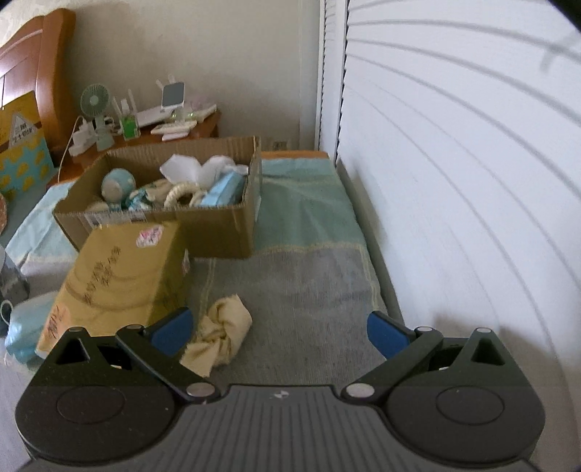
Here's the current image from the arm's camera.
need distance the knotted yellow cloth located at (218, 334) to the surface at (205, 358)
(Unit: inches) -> 0.8 inches
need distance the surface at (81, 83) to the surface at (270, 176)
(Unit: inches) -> 37.7 inches
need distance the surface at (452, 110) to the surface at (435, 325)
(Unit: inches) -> 5.7 inches
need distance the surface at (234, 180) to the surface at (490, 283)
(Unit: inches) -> 9.6 inches
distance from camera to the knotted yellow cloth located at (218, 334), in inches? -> 7.0 inches
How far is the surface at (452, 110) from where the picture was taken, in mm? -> 127 millimeters
